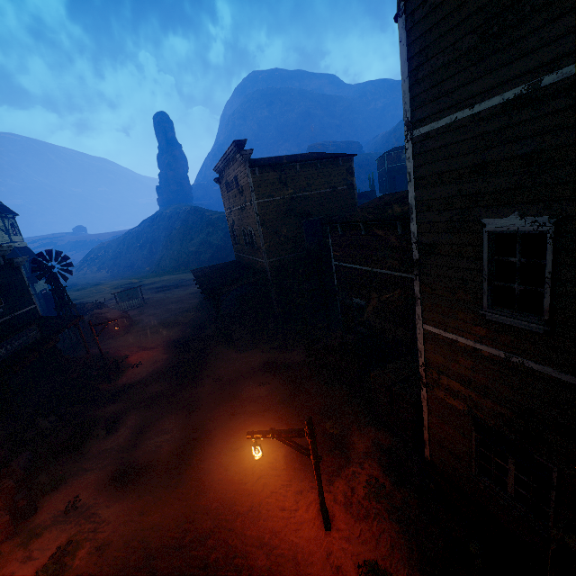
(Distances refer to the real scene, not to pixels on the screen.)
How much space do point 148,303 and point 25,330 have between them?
22.0 m

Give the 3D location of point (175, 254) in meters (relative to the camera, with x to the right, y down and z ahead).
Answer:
(-24.82, -7.42, 63.28)

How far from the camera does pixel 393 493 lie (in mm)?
8078

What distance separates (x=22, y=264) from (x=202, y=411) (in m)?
15.4

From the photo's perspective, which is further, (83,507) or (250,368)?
(250,368)

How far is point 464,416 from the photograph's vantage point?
6.12m

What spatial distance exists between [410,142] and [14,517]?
15.8 meters

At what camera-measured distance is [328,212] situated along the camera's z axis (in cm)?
2111

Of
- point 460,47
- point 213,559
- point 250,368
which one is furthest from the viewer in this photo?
point 250,368

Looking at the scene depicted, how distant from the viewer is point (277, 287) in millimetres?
20578

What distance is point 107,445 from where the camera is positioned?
12.0 m

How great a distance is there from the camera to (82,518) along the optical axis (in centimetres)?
898

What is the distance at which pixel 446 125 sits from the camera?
16.0 feet

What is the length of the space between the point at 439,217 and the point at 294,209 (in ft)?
50.4

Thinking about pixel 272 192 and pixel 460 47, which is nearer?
pixel 460 47

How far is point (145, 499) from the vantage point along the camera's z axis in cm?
927

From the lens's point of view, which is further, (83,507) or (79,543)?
(83,507)

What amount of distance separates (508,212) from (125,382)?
1944cm

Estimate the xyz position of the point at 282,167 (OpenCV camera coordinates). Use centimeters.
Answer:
(-39, -797, 1911)

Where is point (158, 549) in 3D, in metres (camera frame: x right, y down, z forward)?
(-3.46, 7.01, 7.72)

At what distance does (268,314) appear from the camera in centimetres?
2108

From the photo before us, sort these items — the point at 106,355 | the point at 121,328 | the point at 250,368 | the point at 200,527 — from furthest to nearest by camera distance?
the point at 121,328 → the point at 106,355 → the point at 250,368 → the point at 200,527

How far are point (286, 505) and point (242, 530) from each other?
1325mm
